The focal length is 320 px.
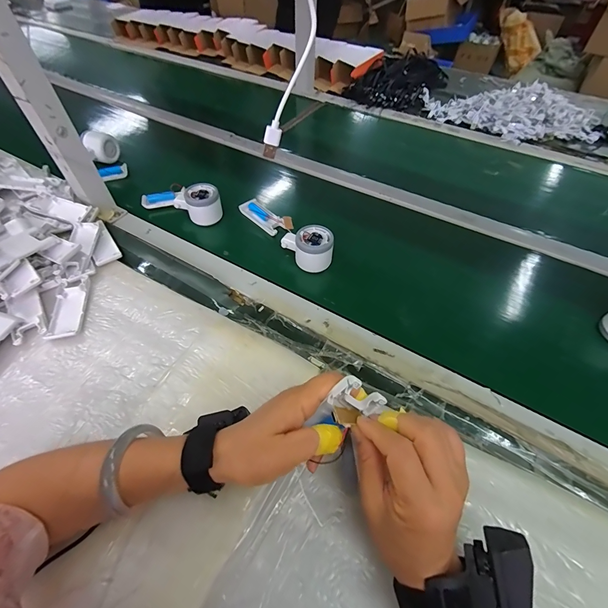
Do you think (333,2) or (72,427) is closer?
(72,427)

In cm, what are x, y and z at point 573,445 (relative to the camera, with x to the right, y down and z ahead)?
(29.8, 15.7, 35.5)

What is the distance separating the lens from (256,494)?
318 millimetres

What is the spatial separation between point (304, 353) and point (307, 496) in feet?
0.526

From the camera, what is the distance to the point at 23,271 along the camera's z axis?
453 millimetres

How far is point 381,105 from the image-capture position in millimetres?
879

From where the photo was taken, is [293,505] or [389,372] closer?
[293,505]

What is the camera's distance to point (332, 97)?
0.909 metres

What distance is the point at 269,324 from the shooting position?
1.470 feet

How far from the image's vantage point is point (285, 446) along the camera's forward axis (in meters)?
0.239

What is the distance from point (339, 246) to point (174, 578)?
17.44 inches

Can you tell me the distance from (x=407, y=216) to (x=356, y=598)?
55.4 centimetres

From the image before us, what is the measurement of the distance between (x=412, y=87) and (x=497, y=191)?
0.455m

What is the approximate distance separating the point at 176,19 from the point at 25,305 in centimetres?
138.2

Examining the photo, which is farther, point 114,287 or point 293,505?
point 114,287

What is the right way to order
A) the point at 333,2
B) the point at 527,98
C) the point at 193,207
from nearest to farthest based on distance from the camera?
the point at 193,207 < the point at 527,98 < the point at 333,2

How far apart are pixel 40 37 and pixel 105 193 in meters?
1.568

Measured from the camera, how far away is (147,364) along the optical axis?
1.307 feet

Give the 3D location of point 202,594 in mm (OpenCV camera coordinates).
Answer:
(-86, 248, 275)

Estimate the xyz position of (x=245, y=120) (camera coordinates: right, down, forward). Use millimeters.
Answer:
(-208, -646, 1133)

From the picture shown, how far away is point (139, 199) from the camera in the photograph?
2.029 feet

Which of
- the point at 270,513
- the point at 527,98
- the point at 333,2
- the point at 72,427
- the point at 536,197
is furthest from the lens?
the point at 333,2

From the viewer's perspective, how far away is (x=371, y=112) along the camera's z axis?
0.877 meters
